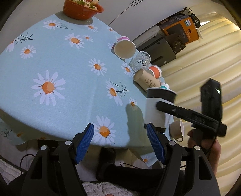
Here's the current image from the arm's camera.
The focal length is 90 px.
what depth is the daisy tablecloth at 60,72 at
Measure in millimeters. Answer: 145 mm.
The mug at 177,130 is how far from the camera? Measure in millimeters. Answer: 379 mm.
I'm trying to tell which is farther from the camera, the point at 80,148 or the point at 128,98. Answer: The point at 128,98.
